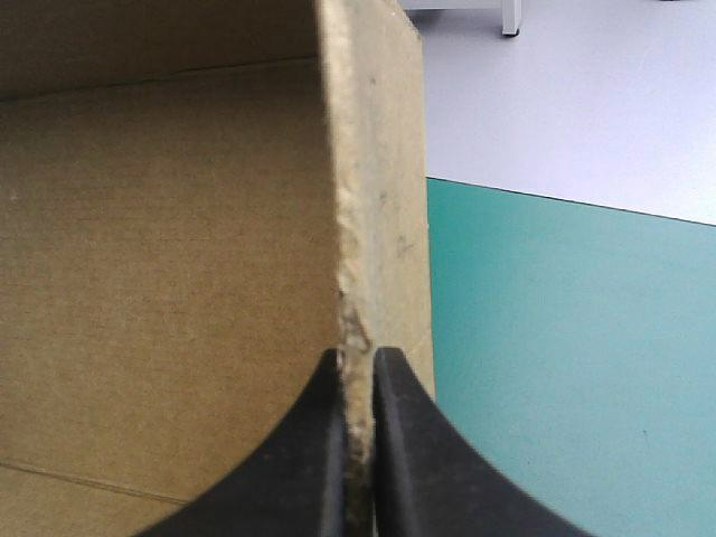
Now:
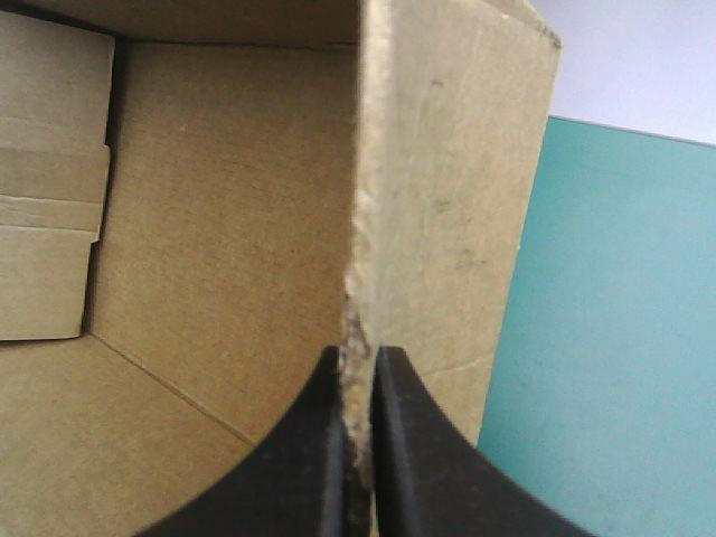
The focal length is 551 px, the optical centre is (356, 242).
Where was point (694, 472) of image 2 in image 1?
[543, 477]
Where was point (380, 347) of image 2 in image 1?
moved
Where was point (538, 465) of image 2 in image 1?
hidden
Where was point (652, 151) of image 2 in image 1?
[512, 205]
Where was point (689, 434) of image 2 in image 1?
[540, 444]
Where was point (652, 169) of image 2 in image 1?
[512, 220]
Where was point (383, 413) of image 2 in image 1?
on the gripper
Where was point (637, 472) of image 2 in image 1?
hidden
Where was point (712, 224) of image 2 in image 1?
[558, 263]
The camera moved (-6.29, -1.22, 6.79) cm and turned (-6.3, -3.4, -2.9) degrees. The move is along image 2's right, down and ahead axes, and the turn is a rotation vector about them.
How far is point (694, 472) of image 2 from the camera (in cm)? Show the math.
In image 1: (543, 477)
Lens distortion: small
Without the rotation = (543, 477) rotated by (6.3, 3.4, 2.9) degrees = (561, 422)
Parallax in x = 561 - 694 = -133 px
Pixels from centre = 561 - 356 = 205 px
Depth = (focal length * move right - pixels from centre * move ahead) / parallax = (551 * (-6.29) - 205 * 6.79) / (-133) = (-3465.79 - 1391.95) / (-133) = -4857.74 / (-133) = 36.5 cm
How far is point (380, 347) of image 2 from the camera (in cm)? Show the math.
In image 1: it moved, so can't triangulate
Depth by eye: about 11.6 cm
